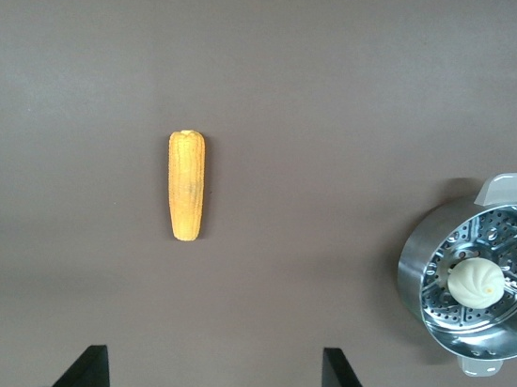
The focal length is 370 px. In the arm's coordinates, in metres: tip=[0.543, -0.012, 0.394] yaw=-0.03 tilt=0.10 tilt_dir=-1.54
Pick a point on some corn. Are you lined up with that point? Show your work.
Corn: pixel (187, 185)
Spot straight below the gripper: (231, 206)
Error right in the image ≈ -0.058 m
Error up in the image ≈ 0.037 m
Image right, in the arm's axes = (cos(yaw), sin(yaw)) = (cos(-0.03), sin(-0.03)) = (1.000, -0.030)
Image up, in the arm's axes = (-sin(yaw), cos(yaw)) = (0.030, 1.000)
Move = error right × image right + error up × image up = -0.058 × (1.000, -0.030) + 0.037 × (0.030, 1.000) = (-0.057, 0.039) m
Target = tip + move = (0.543, -0.012) + (-0.057, 0.039) = (0.486, 0.027) m
Distance to move = √((-0.057)² + 0.039²) = 0.069 m
Lined up (within 0.02 m)? 0.069 ≥ 0.02, so no
